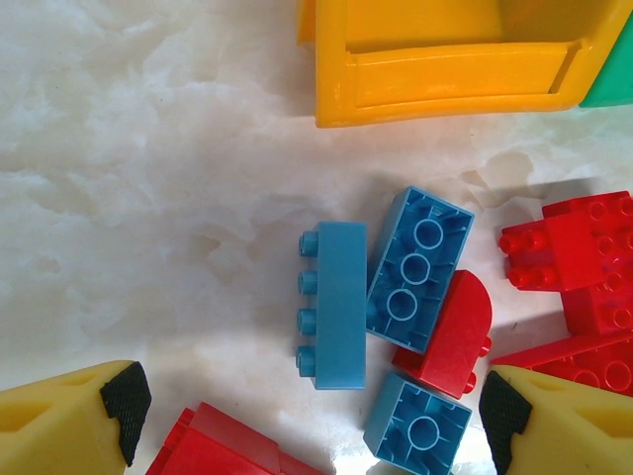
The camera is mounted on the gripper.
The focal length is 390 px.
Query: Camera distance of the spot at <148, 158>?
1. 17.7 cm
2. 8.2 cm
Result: 1. 17.7 cm
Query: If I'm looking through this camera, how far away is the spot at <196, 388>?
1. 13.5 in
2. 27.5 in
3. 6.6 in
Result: 3. 6.6 in
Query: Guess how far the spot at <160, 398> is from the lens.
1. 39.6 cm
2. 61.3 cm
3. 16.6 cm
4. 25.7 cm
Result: 3. 16.6 cm
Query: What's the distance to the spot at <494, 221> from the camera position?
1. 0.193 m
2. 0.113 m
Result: 1. 0.193 m
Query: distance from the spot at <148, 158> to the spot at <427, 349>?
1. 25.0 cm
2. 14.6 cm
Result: 2. 14.6 cm
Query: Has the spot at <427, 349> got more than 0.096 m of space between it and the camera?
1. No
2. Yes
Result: 2. Yes
